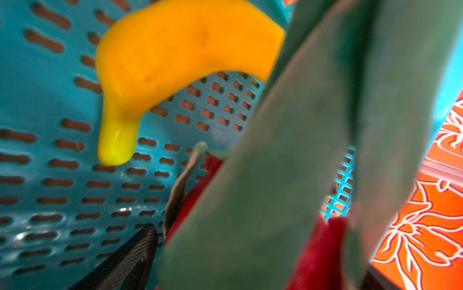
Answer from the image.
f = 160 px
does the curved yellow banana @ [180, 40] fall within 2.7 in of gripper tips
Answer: No
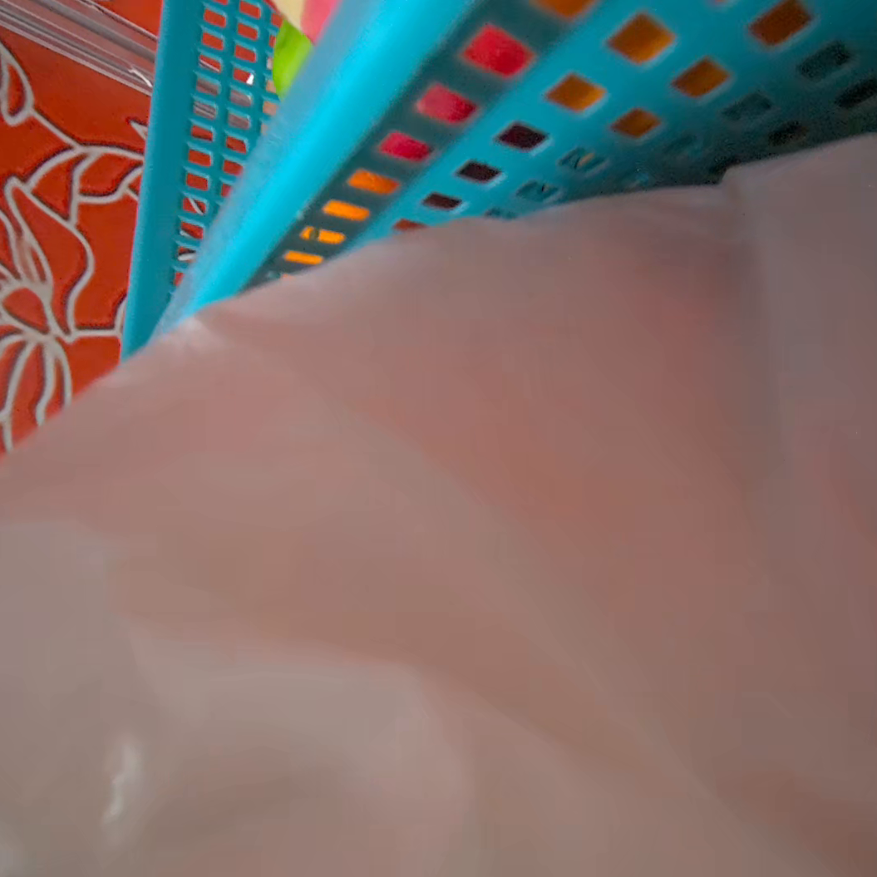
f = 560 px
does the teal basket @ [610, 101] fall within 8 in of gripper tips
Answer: Yes
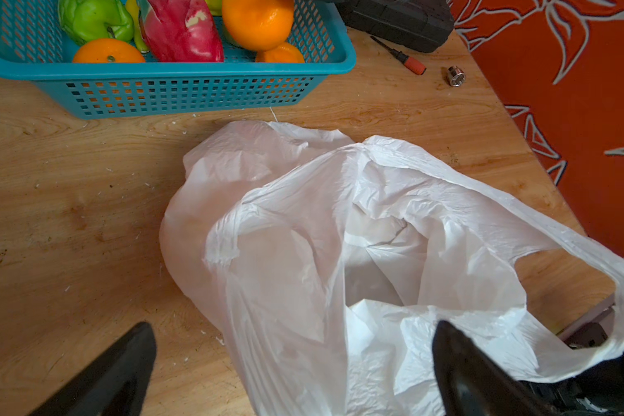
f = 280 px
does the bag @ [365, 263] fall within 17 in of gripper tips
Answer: Yes
